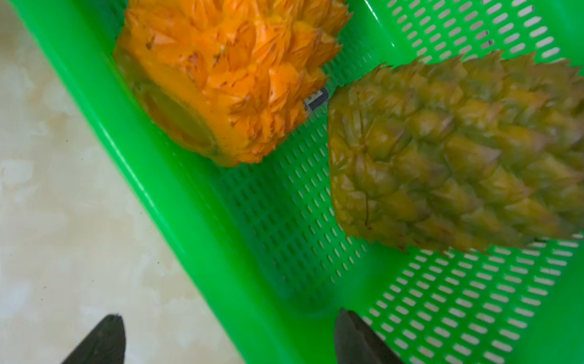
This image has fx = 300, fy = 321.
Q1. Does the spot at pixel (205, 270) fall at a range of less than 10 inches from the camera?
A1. Yes

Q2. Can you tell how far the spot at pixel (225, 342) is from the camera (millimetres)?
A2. 193 millimetres

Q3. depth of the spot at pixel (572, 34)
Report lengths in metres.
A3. 0.228 metres

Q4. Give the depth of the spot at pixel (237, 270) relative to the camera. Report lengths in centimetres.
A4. 11.2 centimetres

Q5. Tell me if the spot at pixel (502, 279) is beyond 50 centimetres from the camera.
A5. No

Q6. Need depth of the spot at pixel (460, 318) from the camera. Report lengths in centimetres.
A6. 19.9 centimetres

